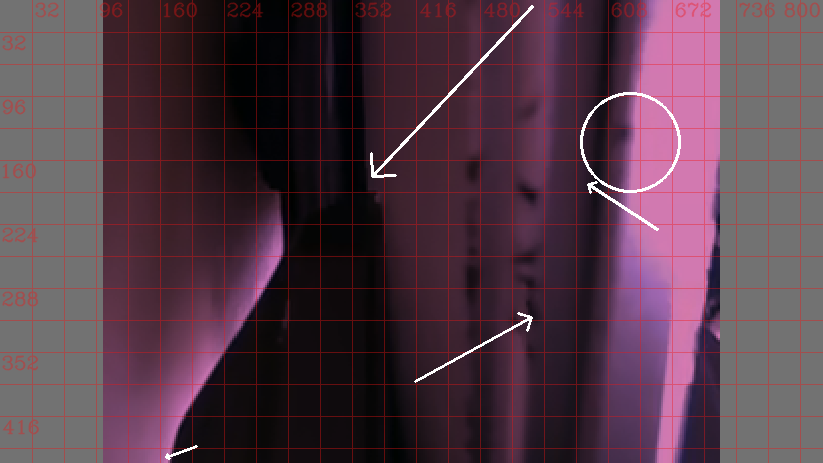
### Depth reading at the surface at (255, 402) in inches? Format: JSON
{"value_in": 2.7}

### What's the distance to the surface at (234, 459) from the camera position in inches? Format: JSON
{"value_in": 2.6}

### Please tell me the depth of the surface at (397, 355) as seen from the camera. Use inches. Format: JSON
{"value_in": 2.7}

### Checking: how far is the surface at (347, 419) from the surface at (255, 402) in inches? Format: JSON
{"value_in": 0.3}

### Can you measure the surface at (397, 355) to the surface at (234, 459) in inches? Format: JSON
{"value_in": 0.5}

